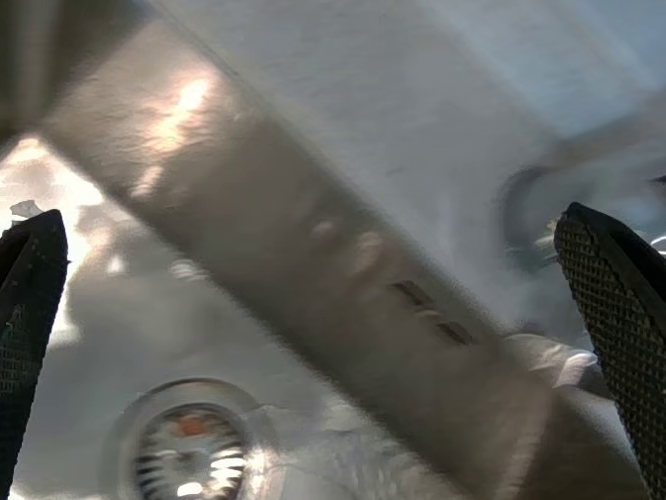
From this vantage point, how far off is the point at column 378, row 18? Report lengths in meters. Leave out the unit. 0.292
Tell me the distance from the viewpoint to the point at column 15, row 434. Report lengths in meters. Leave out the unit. 0.090
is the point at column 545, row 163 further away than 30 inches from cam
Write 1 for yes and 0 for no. 0
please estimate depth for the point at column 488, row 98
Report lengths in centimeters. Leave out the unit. 31.3
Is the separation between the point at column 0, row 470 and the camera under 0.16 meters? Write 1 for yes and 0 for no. 1
